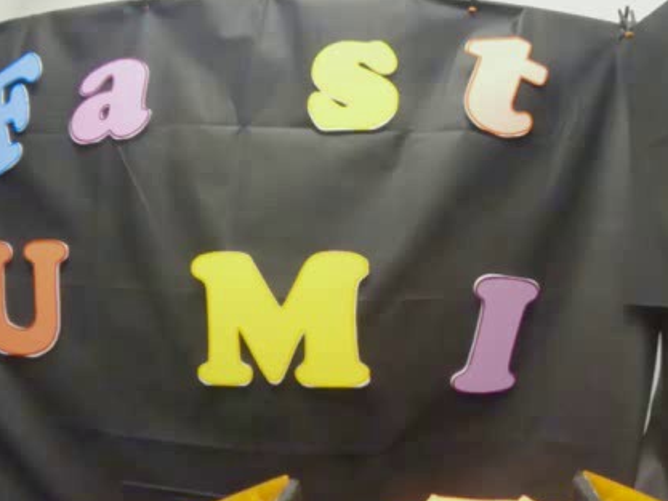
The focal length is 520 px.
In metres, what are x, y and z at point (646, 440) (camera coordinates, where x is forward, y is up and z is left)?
(0.861, -0.459, -0.634)

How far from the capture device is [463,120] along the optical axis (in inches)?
41.19

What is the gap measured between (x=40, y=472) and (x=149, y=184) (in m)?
0.872

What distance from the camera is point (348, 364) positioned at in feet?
3.356

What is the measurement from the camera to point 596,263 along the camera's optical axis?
981 mm

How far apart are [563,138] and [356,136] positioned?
1.480 ft

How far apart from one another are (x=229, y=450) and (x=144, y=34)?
3.625 ft

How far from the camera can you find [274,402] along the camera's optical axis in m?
1.032

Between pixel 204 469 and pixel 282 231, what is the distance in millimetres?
627

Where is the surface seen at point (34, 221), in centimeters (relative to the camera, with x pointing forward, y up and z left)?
(107.1, 8.9, 72.2)

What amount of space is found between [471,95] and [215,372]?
2.830ft

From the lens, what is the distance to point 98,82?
107.3cm

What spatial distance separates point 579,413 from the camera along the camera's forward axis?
0.957 m

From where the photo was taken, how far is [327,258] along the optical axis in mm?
1036

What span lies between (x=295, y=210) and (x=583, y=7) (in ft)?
2.952

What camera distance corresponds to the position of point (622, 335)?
0.935m

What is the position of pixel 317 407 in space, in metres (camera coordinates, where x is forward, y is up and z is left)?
(1.028, -0.369, 0.043)

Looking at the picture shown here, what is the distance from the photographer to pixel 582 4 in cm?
103.4

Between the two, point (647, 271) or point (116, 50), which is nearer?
point (647, 271)
